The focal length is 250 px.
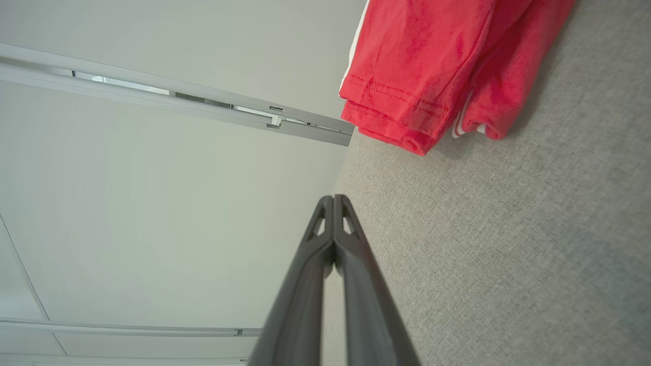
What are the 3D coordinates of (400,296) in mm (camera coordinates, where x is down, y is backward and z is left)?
(89, -190, -57)

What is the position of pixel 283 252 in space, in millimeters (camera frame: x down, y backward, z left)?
(261, -907, 152)

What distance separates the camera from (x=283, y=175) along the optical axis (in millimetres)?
752

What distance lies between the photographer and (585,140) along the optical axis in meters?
0.097

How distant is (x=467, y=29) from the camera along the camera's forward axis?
0.107 meters

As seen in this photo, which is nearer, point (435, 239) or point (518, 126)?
point (518, 126)

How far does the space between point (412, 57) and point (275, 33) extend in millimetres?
528

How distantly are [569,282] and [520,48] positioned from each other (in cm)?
10.1

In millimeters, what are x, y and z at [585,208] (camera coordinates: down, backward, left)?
(11, -95, -103)

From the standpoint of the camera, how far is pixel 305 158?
0.739 m

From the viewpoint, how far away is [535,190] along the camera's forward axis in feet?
0.370

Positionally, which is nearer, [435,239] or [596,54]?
[596,54]

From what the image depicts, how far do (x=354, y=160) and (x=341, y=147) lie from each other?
439 mm

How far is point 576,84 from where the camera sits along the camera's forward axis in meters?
0.101

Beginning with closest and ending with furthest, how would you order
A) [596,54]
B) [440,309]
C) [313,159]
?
1. [596,54]
2. [440,309]
3. [313,159]

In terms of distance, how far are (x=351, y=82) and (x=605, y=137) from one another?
133mm

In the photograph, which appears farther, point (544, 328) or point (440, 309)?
point (440, 309)

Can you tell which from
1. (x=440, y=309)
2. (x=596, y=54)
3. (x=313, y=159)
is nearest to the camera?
(x=596, y=54)

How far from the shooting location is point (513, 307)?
0.116 metres

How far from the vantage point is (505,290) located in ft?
0.395

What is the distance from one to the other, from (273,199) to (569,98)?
738 mm

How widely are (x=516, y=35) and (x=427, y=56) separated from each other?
3.8 centimetres

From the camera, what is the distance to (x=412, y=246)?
0.184 metres
